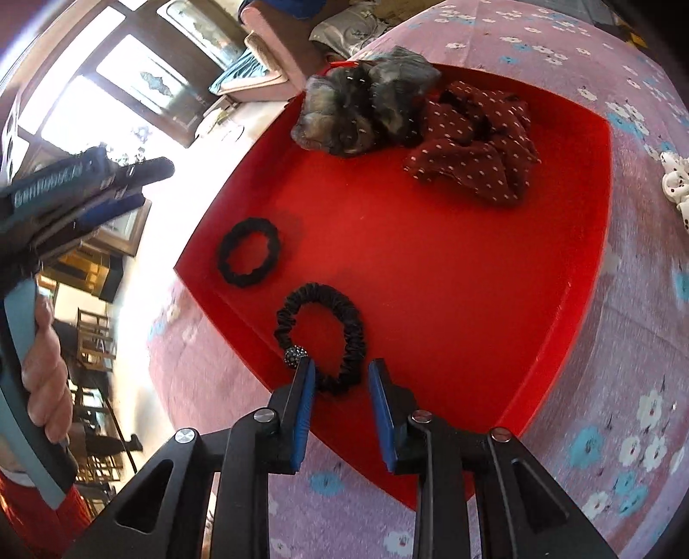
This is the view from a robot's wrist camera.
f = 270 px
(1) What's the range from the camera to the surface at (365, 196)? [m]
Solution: Roughly 0.15 meters.
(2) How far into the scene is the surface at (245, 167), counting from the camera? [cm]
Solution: 18 centimeters from the camera.
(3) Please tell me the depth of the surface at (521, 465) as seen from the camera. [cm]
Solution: Somewhere near 5 centimeters.
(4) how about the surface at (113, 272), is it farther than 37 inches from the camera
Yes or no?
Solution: yes
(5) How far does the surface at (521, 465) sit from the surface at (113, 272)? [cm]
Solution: Best guess: 329 centimeters.
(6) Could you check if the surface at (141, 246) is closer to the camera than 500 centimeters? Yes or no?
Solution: yes
